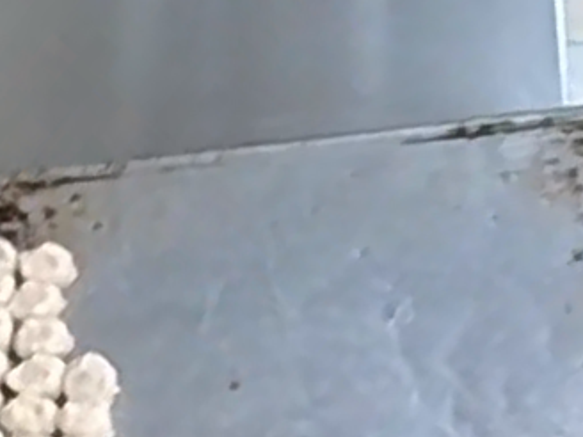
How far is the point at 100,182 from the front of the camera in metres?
0.812

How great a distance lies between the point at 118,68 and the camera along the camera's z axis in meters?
0.892

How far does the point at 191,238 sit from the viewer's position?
79.8cm

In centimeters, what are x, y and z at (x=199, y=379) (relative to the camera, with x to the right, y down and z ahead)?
(-5.8, 10.2, 75.1)

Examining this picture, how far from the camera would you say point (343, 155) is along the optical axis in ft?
2.669

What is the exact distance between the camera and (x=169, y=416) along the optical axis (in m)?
0.737

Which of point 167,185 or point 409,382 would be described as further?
point 167,185

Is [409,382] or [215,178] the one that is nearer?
[409,382]

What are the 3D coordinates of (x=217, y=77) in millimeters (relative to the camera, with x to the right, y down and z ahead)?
(-53, -102, 874)

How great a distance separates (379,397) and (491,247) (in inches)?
4.96

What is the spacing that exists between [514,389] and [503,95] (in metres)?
0.216

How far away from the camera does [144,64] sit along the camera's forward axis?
885 millimetres

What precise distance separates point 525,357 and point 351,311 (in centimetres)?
11.4

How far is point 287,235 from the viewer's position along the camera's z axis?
31.14 inches

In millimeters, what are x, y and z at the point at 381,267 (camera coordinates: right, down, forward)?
(58, 32, 772)

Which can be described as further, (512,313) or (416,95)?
(416,95)

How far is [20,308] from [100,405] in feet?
0.276

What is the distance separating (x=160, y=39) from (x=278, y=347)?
26.8 cm

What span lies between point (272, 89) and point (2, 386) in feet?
0.941

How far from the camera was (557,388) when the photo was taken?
723 millimetres

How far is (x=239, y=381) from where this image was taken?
0.745 metres
